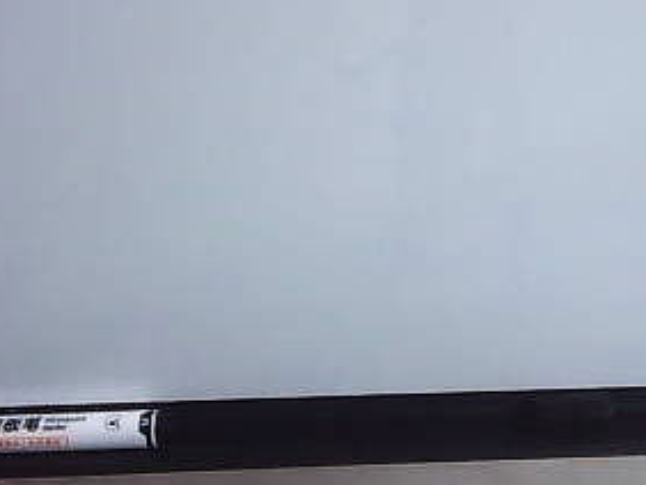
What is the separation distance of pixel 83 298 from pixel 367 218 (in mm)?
118

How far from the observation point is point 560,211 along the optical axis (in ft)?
1.298

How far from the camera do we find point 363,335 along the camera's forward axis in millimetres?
431

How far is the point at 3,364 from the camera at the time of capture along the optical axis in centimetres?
44.9

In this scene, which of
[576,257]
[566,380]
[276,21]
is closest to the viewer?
[276,21]

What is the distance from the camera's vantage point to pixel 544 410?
1.412 feet

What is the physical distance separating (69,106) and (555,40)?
0.573 feet

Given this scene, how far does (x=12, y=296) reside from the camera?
43.2 cm

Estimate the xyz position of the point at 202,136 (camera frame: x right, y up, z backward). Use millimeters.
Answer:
(-43, 39, -392)

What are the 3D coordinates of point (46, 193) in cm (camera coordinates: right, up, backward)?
(-10.1, 1.8, -40.8)

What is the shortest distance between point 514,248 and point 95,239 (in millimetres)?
161

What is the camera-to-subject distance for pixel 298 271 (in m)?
0.418

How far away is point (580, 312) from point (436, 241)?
0.069 m

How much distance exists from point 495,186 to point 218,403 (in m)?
0.149

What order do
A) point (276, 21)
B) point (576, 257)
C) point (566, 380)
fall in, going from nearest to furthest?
point (276, 21)
point (576, 257)
point (566, 380)

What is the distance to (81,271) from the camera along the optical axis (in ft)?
1.393

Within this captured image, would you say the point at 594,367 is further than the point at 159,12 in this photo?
Yes

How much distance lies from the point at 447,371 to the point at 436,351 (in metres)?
0.011

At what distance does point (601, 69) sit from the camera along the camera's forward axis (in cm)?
36.4

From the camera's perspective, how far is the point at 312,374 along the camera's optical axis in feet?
1.447

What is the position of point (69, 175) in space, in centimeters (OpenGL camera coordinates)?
(-9.2, 2.5, -40.4)

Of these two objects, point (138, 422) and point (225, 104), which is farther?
point (138, 422)

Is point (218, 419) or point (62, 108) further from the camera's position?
point (218, 419)
